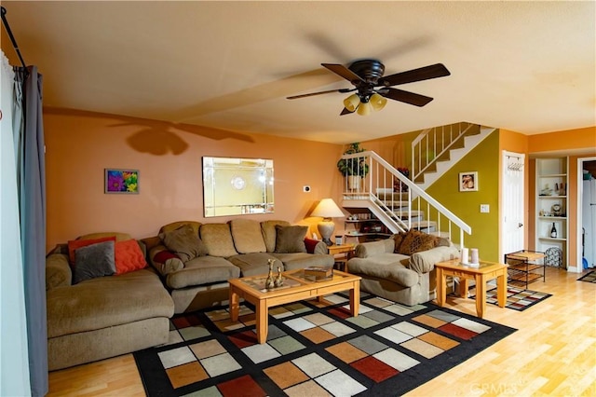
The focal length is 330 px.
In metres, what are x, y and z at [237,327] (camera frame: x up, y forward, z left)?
(-1.30, 3.30, 0.60)

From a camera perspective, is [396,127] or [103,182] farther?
[396,127]

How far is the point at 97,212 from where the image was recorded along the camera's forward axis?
417 centimetres

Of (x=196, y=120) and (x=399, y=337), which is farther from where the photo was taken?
(x=196, y=120)

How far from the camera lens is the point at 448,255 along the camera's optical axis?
4.17 metres

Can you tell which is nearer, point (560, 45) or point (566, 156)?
point (560, 45)

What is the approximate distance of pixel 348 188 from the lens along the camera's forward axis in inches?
255

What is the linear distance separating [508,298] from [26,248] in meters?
4.89

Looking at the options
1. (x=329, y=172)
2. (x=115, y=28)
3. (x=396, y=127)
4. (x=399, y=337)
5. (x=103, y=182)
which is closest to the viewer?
(x=115, y=28)

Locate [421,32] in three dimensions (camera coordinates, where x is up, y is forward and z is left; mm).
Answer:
(1089, 2150, -808)

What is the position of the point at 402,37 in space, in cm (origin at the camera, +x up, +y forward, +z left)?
(109, 222, -71)

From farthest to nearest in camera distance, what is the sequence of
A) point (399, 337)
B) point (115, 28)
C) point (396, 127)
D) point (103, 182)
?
1. point (396, 127)
2. point (103, 182)
3. point (399, 337)
4. point (115, 28)

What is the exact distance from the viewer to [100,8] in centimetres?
187

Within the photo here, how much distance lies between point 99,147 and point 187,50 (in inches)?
98.5

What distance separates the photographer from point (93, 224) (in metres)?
4.15

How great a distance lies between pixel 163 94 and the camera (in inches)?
135

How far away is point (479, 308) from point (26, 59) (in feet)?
15.5

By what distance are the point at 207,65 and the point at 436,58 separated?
1825 millimetres

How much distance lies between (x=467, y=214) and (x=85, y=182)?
570 centimetres

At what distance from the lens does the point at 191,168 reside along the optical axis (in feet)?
16.0

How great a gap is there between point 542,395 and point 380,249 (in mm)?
2617

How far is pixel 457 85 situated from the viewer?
3.19 metres

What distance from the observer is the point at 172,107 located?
154 inches
